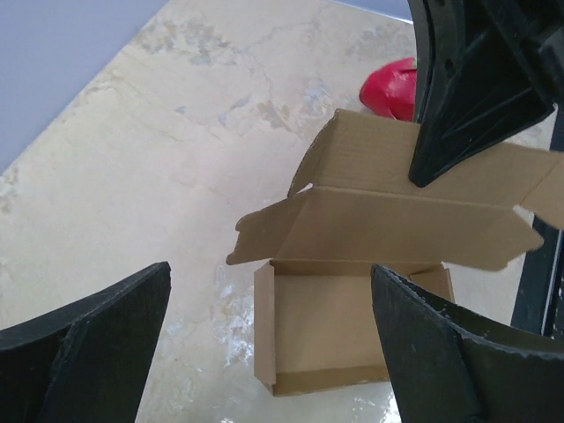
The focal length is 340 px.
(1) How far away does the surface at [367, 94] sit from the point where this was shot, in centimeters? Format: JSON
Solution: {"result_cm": 46.4}
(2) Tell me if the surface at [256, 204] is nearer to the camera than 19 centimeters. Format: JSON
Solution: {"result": false}
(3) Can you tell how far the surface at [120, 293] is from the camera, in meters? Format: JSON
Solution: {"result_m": 0.104}
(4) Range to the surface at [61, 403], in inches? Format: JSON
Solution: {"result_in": 3.0}
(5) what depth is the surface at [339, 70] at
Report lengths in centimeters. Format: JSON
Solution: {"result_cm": 55.7}
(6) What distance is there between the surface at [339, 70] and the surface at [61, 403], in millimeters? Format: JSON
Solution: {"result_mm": 571}
